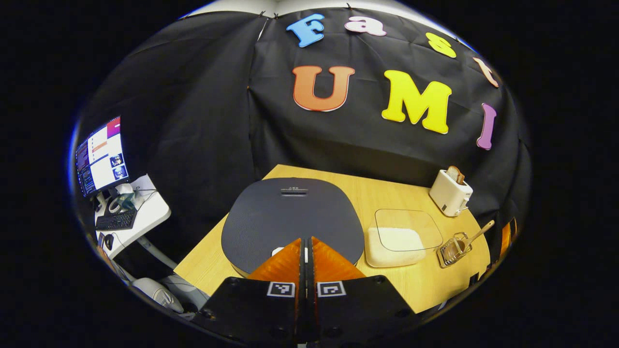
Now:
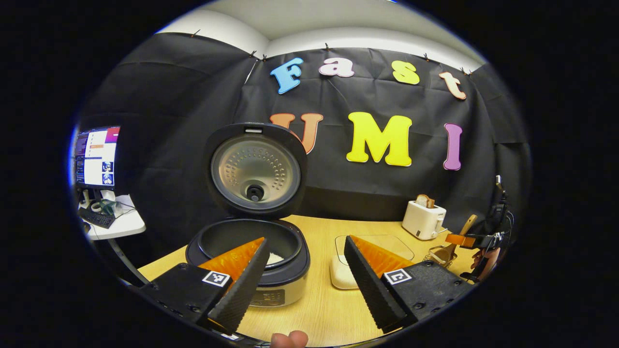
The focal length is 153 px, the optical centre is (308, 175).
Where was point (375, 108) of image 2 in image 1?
[413, 69]
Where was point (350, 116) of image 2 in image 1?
[386, 73]
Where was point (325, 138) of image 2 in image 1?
[358, 93]
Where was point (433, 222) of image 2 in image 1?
[460, 200]
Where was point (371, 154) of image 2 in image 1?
[408, 115]
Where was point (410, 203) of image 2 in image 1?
[441, 172]
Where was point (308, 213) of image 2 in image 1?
[337, 169]
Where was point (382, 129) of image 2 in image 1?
[421, 92]
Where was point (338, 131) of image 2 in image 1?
[372, 86]
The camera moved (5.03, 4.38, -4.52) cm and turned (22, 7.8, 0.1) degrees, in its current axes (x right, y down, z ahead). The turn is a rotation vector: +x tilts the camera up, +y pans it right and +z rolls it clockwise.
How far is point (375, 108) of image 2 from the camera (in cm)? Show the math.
Match in image 1: (413, 69)
Lens distortion: too large to triangulate
Estimated depth ≈ 64.5 cm
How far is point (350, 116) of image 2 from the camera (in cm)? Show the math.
Match in image 1: (386, 73)
Lens distortion: too large to triangulate
Estimated depth ≈ 69.1 cm
